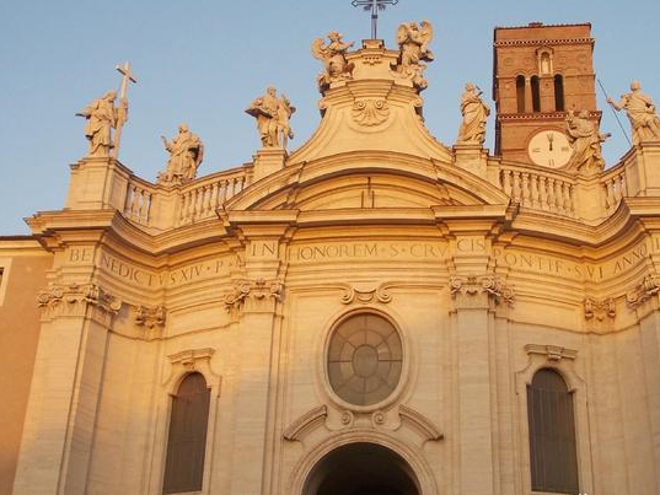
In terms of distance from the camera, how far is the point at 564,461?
20.2 metres

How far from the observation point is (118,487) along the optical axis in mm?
20987

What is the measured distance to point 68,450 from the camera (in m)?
20.1

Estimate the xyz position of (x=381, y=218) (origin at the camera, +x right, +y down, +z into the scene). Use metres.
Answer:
(1.16, -0.66, 21.04)

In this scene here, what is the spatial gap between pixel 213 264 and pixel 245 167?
2.55 metres

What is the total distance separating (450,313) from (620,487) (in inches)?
205

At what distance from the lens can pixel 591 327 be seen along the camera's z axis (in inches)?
842

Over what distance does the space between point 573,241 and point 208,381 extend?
29.6ft

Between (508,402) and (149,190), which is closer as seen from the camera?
(508,402)

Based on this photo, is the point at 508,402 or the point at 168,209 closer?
the point at 508,402

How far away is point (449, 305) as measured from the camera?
68.1ft

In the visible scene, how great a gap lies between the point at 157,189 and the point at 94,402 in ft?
18.9

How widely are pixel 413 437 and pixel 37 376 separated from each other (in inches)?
340

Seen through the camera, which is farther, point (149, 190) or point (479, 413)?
point (149, 190)

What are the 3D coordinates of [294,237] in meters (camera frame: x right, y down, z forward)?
(-0.82, -0.23, 21.67)

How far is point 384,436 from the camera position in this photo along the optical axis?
19.8 metres

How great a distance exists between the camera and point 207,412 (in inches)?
844

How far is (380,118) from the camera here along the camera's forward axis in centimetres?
2305

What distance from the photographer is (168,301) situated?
75.1 feet

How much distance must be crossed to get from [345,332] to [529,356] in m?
4.16

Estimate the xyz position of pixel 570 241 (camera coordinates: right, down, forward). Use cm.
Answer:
(559, -15, 2151)
